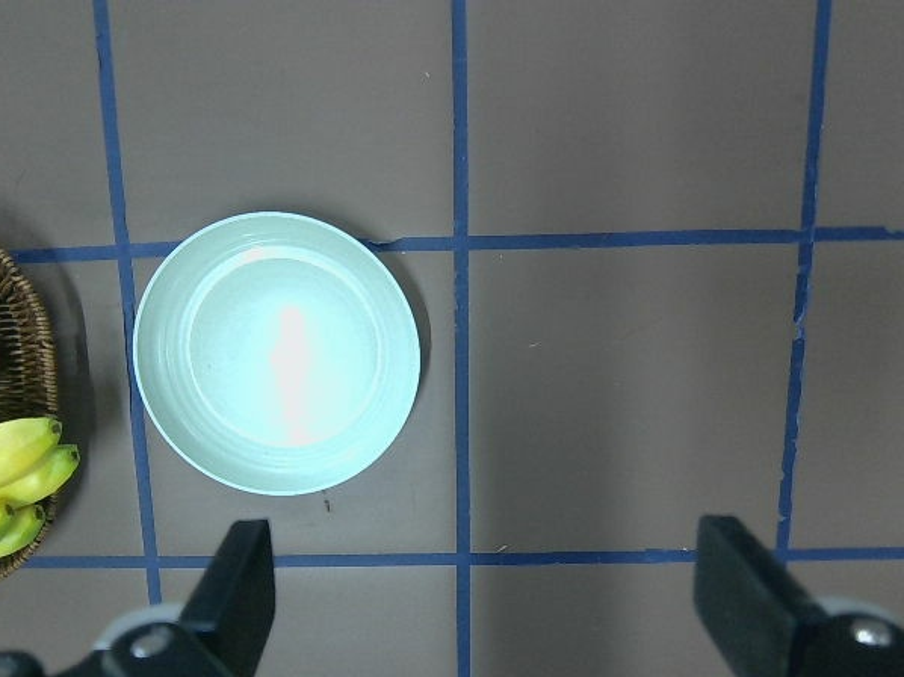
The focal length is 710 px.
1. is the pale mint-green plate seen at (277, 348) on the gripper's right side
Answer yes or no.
No
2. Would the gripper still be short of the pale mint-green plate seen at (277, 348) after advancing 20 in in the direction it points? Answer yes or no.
No
